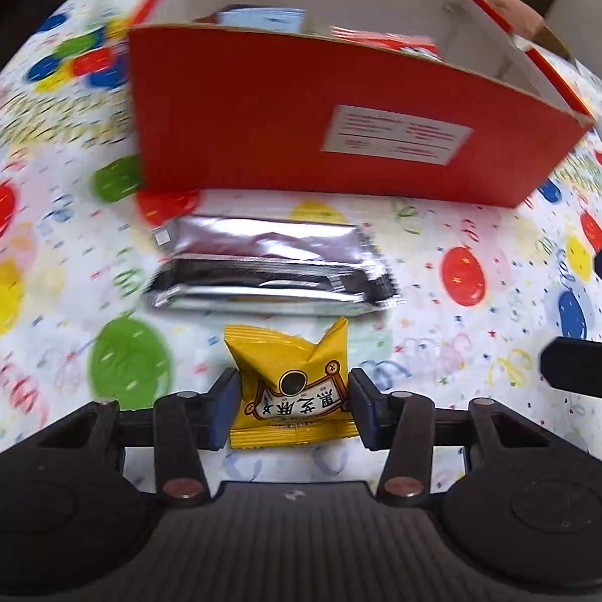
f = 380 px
Determine the length of the silver foil packet located at x=223, y=263.
1) 4.6 inches 2) 2.2 inches
1
How wide should I open the fingers to get around the silver foil packet located at x=223, y=263?
1) 1.1 inches 2) 1.9 inches
2
What's the distance from my viewpoint to the small yellow snack packet located at x=293, y=379?
1) 11.7 inches 2) 2.6 inches 3) 5.5 inches 4) 24.7 inches
3
Between the silver foil packet located at x=223, y=263 and the red cardboard box located at x=235, y=106, how far is it?
1) 1.4 inches 2) 3.0 inches
2
How far is the red cardboard box from where the picture was taken?
1) 13.3 inches 2) 6.4 inches 3) 9.2 inches 4) 19.2 inches
2
How far is the silver foil packet located at x=223, y=263 from me, looking through this camera?
1) 4.0 inches 2) 7.0 inches
2
